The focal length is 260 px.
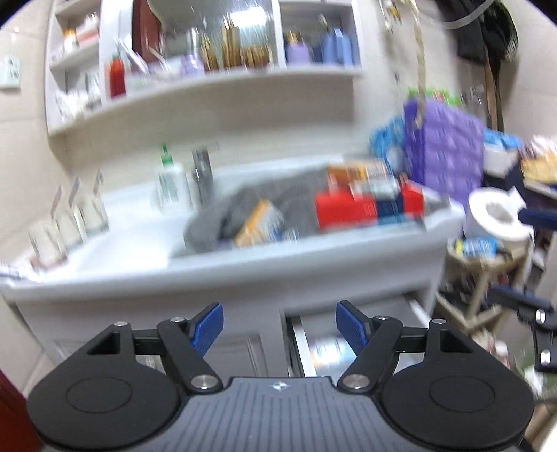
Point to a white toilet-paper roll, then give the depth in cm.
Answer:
[494,217], 55.5 cm

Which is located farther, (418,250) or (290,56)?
(290,56)

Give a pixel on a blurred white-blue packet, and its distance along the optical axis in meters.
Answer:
(329,349), 0.492 meters

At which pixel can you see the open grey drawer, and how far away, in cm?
(296,339), 43.8 cm

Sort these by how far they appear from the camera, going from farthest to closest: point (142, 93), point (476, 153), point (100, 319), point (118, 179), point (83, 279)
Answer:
point (118, 179) → point (476, 153) → point (142, 93) → point (100, 319) → point (83, 279)

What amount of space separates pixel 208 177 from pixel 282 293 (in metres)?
0.424

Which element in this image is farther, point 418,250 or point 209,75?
point 209,75

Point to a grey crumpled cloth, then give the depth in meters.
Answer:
(222, 216), 0.639 meters

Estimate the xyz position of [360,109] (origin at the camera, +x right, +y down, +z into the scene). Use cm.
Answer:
(24.9, -41.7, 70.2)

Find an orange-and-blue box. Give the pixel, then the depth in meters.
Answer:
(259, 224), 0.602 meters

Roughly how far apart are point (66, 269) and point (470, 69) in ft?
4.775

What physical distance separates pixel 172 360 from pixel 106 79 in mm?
768

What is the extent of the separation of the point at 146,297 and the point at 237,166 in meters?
0.494

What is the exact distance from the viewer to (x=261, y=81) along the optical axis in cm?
64.2

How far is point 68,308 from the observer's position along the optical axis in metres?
0.362

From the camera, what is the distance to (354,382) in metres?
0.059

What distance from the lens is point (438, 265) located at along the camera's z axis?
42.1 cm

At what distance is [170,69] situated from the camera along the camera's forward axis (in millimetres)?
518

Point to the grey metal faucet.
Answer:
[204, 173]

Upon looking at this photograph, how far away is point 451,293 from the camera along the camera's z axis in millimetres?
626

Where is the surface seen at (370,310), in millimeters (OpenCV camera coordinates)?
(191, 141, 508)

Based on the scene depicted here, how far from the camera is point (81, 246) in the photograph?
0.528 m

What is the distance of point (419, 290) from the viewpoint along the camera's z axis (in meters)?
0.479
